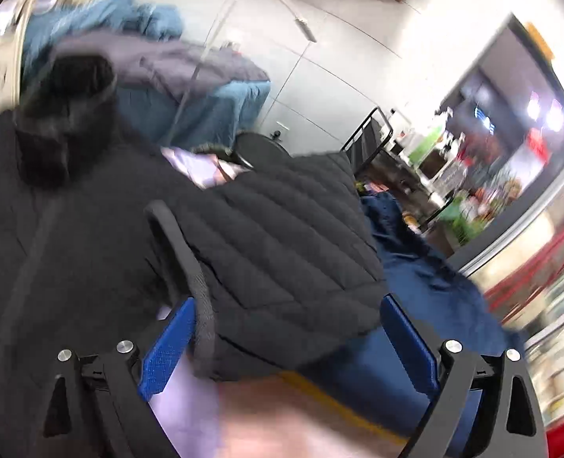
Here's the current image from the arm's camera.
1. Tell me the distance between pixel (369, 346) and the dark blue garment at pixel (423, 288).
The distance is about 15.7cm.
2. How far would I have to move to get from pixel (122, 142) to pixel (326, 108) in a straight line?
That's roughly 110.7cm.
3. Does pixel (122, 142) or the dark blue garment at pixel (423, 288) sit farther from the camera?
Looks like pixel (122, 142).
